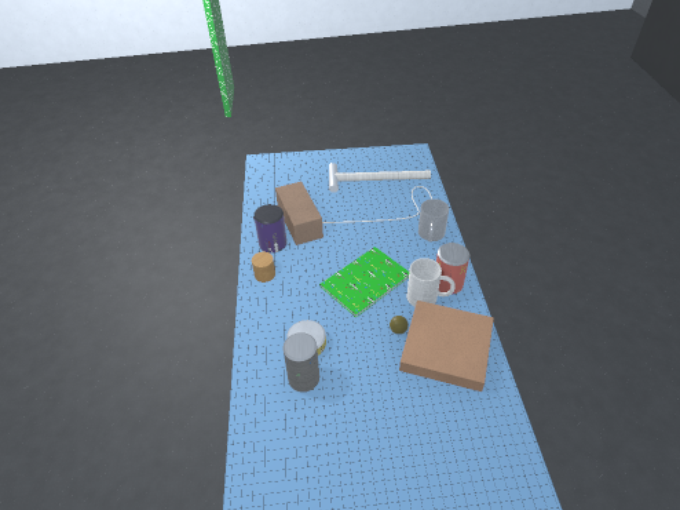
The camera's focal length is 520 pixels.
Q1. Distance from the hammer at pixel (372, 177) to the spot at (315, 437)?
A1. 0.81 m

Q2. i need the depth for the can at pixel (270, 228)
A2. 1.31 m

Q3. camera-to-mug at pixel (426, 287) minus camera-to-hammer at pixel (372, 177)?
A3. -0.38 m

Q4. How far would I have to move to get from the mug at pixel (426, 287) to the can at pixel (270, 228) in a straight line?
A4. 0.41 m

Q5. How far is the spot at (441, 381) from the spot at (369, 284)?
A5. 0.30 m

